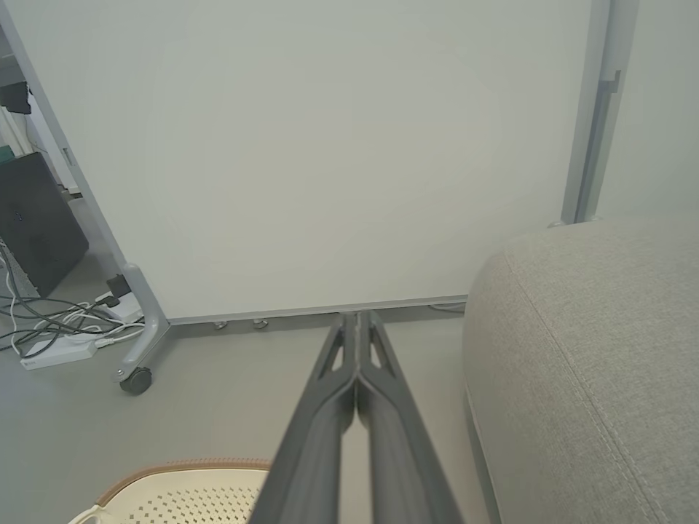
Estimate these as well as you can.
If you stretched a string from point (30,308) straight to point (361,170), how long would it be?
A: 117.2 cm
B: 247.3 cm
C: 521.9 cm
A
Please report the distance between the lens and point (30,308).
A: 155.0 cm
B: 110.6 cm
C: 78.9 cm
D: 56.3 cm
B
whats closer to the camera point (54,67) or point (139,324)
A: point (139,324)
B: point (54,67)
B
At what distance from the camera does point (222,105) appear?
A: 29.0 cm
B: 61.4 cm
B
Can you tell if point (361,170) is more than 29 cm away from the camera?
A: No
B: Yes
B
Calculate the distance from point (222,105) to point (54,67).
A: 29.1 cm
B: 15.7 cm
A
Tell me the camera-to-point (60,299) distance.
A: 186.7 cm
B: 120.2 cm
B
